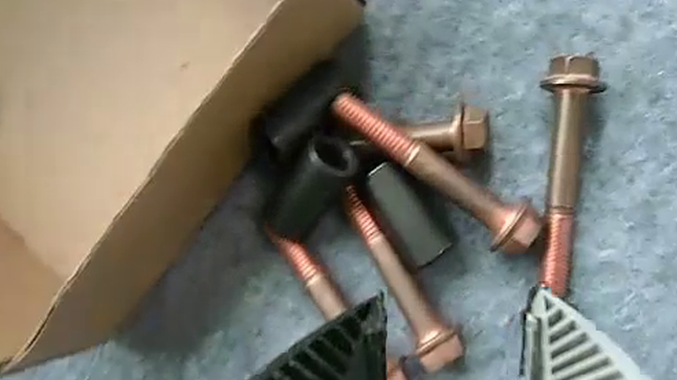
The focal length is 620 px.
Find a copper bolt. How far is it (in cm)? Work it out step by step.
Pixel: (574, 76)
Endpoints: (572, 265), (573, 57)
Apparent size = sqrt((573 - 572)^2 + (265 - 57)^2) = 208 px
True size ≈ 6.5 cm
Depth = focal length * true size / apparent size = 620 * 6.5 / 208 = 19.4 cm
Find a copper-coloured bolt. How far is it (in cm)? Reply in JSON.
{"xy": [517, 224], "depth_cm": 18.7}
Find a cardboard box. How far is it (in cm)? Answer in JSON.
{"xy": [147, 15], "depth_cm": 22.4}
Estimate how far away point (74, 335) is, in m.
0.196
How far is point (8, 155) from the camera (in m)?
0.234
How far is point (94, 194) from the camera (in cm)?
22.7
